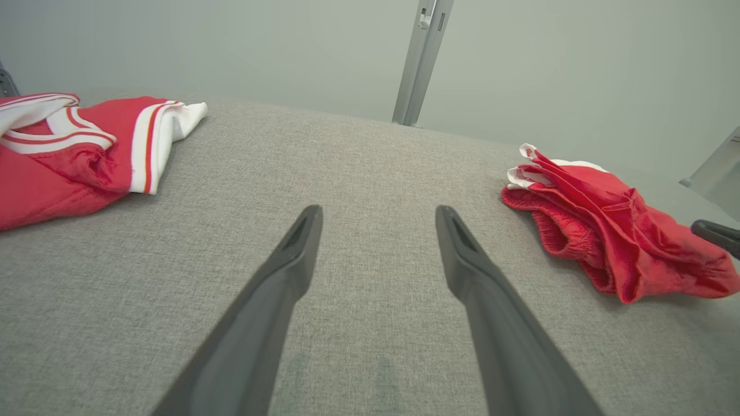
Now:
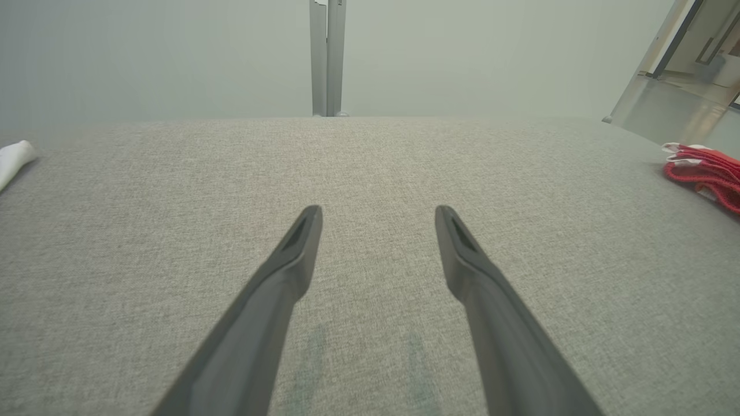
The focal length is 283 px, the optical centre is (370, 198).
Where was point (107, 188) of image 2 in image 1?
[260, 149]
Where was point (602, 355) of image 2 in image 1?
[613, 354]
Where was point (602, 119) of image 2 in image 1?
[680, 180]
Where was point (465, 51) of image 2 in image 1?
[548, 87]
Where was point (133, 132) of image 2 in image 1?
[269, 111]
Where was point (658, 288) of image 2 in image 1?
[678, 326]
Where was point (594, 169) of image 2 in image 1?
hidden
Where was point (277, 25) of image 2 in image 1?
[381, 39]
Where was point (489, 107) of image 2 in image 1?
[560, 145]
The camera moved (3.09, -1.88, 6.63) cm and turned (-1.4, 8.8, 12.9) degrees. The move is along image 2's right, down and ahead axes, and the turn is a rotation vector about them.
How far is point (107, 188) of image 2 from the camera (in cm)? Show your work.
In image 1: (260, 149)
Lens distortion: too large to triangulate
Depth by eye ≈ 20.3 cm
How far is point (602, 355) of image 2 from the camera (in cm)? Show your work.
In image 1: (613, 354)
Lens distortion: too large to triangulate
Depth by eye ≈ 14.7 cm
